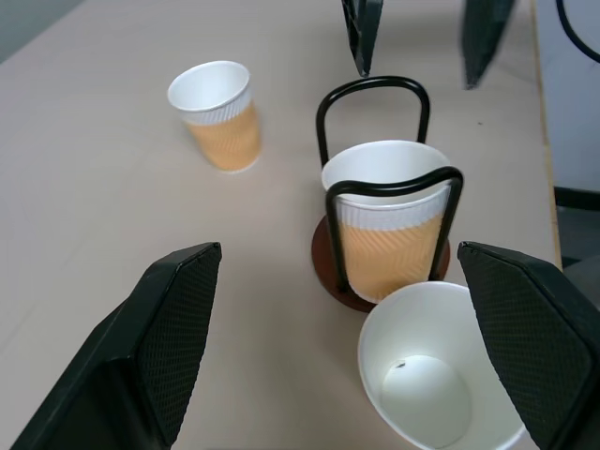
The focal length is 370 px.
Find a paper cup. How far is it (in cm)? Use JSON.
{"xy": [211, 97], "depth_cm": 34.7}
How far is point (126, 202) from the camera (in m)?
0.36
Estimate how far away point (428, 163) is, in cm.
21.3
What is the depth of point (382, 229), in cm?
18.9
